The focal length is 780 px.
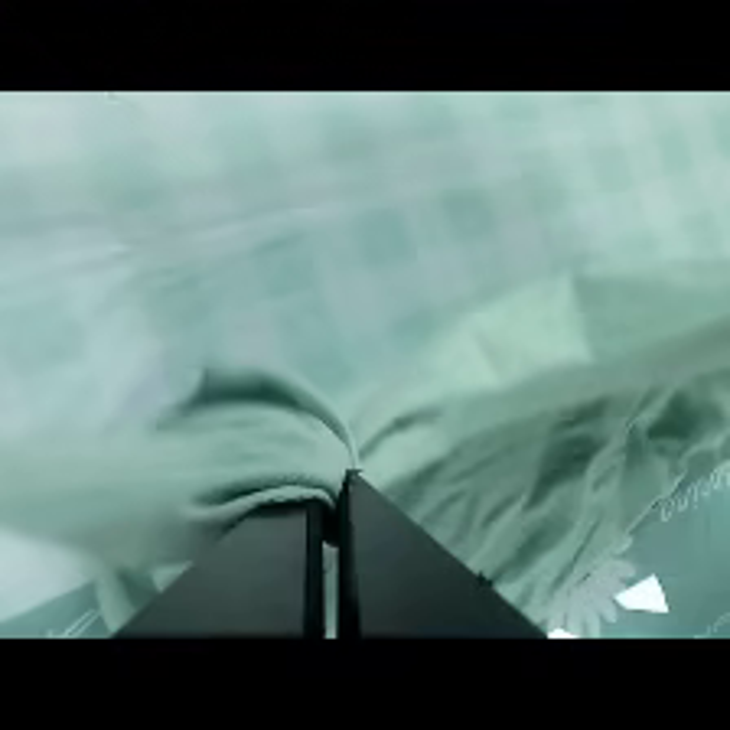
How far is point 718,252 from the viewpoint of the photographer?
0.672m

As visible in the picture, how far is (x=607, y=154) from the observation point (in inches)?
25.04

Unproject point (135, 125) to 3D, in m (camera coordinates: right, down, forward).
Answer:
(-0.125, -0.154, 0.476)

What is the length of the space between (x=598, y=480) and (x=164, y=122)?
0.389m

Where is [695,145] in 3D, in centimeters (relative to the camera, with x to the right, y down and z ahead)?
(30.7, -20.1, 67.6)

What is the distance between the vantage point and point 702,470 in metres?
0.629

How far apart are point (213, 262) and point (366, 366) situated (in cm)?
11.9

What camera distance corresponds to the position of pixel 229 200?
492 mm

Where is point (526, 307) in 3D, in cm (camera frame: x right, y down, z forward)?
(13.8, -5.2, 58.1)

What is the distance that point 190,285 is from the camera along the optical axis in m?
0.471

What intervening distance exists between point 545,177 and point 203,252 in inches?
11.23

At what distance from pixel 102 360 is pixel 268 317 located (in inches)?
4.12

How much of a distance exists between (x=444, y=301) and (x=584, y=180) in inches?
6.96

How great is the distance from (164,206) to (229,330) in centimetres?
8.5

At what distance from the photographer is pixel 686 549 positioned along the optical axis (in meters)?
0.612

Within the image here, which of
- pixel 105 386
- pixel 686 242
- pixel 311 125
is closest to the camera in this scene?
pixel 105 386

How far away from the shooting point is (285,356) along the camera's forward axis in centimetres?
48.9

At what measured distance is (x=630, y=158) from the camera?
644 millimetres

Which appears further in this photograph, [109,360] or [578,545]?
[578,545]

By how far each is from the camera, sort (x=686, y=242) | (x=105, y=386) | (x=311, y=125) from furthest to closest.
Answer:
(x=686, y=242), (x=311, y=125), (x=105, y=386)

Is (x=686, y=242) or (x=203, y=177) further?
(x=686, y=242)

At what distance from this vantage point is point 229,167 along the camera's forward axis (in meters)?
0.496

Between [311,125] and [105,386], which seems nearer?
[105,386]
